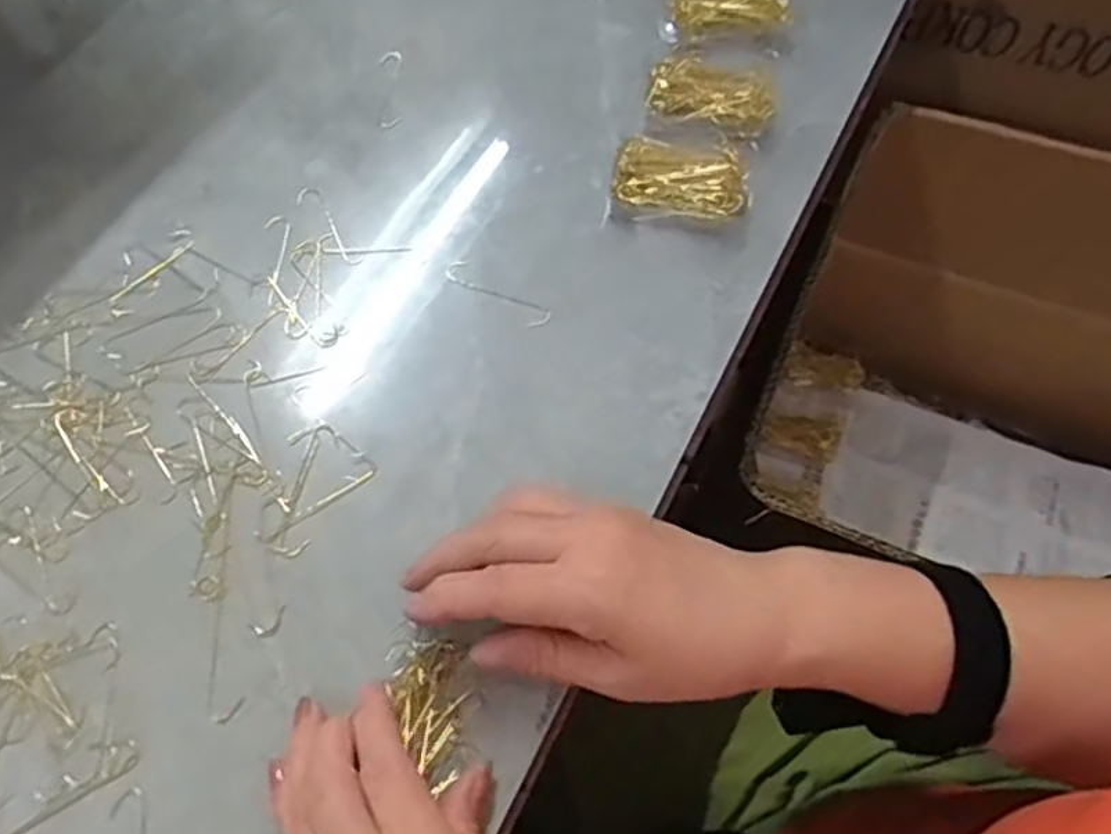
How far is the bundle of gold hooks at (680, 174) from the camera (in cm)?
46.3
